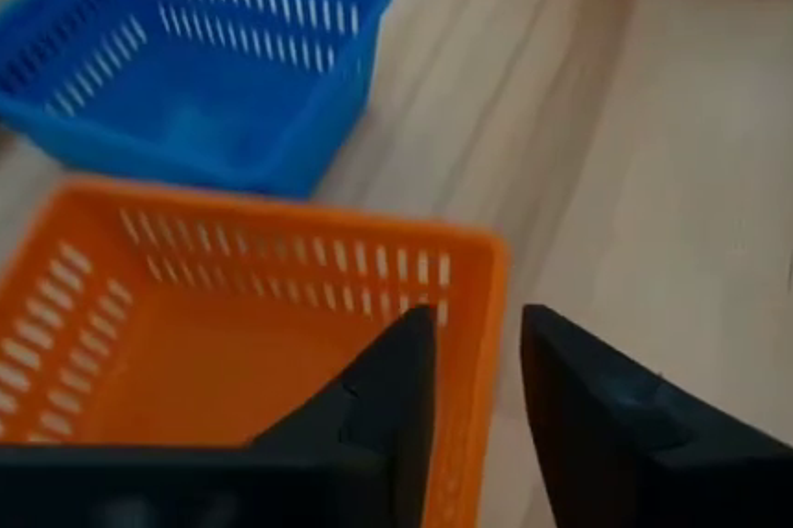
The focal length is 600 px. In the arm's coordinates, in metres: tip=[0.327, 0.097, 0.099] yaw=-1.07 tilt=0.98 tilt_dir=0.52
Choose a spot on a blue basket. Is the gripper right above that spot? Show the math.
Blue basket: at (177, 58)
Spot straight below the gripper: (480, 433)
Offset right in the image ≈ -0.147 m
Offset up in the image ≈ 0.206 m
Image right, in the arm's axes = (cos(yaw), sin(yaw)) = (cos(-1.07), sin(-1.07)) = (0.480, -0.877)
Image up, in the arm's axes = (-sin(yaw), cos(yaw)) = (0.877, 0.480)
Move = offset right × image right + offset up × image up = -0.147 × (0.480, -0.877) + 0.206 × (0.877, 0.480) = (0.110, 0.228) m
Target = tip + move = (0.327, 0.097) + (0.110, 0.228) = (0.437, 0.325) m
Distance to move = √(0.110² + 0.228²) = 0.253 m
Lined up (within 0.02 m)? 0.253 ≥ 0.02, so no
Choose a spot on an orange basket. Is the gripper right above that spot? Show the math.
Orange basket: at (185, 303)
Spot straight below the gripper: (480, 433)
Offset right in the image ≈ -0.112 m
Offset up in the image ≈ 0.066 m
Image right, in the arm's axes = (cos(yaw), sin(yaw)) = (cos(-1.07), sin(-1.07)) = (0.480, -0.877)
Image up, in the arm's axes = (-sin(yaw), cos(yaw)) = (0.877, 0.480)
Move = offset right × image right + offset up × image up = -0.112 × (0.480, -0.877) + 0.066 × (0.877, 0.480) = (0.004, 0.130) m
Target = tip + move = (0.327, 0.097) + (0.004, 0.130) = (0.331, 0.227) m
Distance to move = √(0.004² + 0.130²) = 0.130 m
Lined up (within 0.02 m)? 0.130 ≥ 0.02, so no
